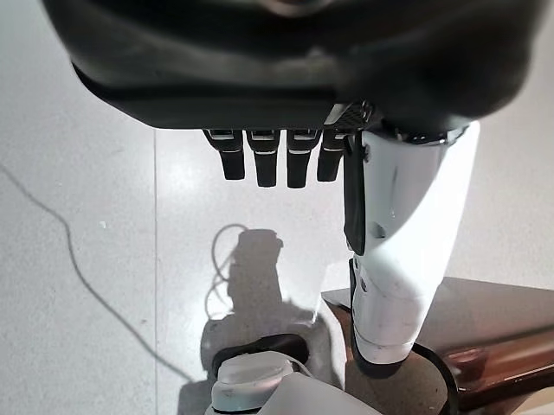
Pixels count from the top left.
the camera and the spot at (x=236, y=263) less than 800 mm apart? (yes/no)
yes
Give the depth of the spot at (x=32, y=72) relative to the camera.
~664 mm
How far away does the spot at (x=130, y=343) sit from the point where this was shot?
~500 mm
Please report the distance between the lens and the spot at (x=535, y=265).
~595 mm
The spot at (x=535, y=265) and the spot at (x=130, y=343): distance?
~827 mm
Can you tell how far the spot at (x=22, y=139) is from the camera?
~608 mm
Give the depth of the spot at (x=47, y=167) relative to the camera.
~593 mm
